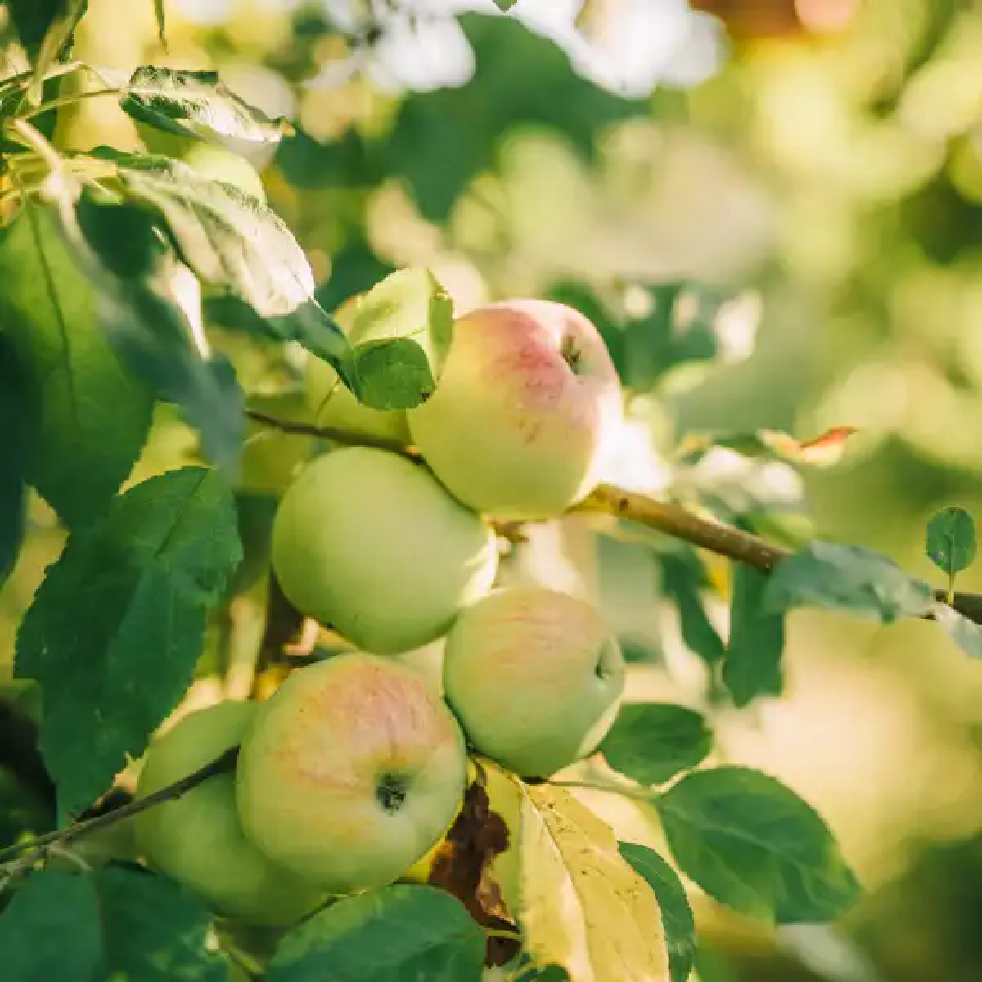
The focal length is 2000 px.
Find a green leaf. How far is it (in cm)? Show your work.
Location: (126, 624)
Opposite edges: (61, 807), (195, 470)
Size in pixels = √((195 − 61)² + (807 − 470)²) = 363 px
Real size ≈ 9.8 cm
Depth = focal length × real size / size in pixels = 2000 × 9.8 / 363 = 54.0 cm
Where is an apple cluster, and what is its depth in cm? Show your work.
Location: (393, 599)
Opposite edges: (246, 918), (585, 319)
Size in pixels = √((585 − 246)² + (918 − 319)²) = 688 px
Real size ≈ 20.4 cm
Depth = focal length × real size / size in pixels = 2000 × 20.4 / 688 = 59.3 cm
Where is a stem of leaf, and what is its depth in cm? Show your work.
Location: (612, 789)
Opposite edges: (550, 781), (658, 796)
Size in pixels = √((658 − 550)² + (796 − 781)²) = 109 px
Real size ≈ 3.4 cm
Depth = focal length × real size / size in pixels = 2000 × 3.4 / 109 = 62.4 cm
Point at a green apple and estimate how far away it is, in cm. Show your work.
Location: (351, 773)
Opposite edges: (293, 869), (411, 670)
Size in pixels = √((411 − 293)² + (869 − 670)²) = 231 px
Real size ≈ 6.4 cm
Depth = focal length × real size / size in pixels = 2000 × 6.4 / 231 = 55.4 cm
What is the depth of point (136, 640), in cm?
53.7
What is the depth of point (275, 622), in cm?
64.9
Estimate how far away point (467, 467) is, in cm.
60.3
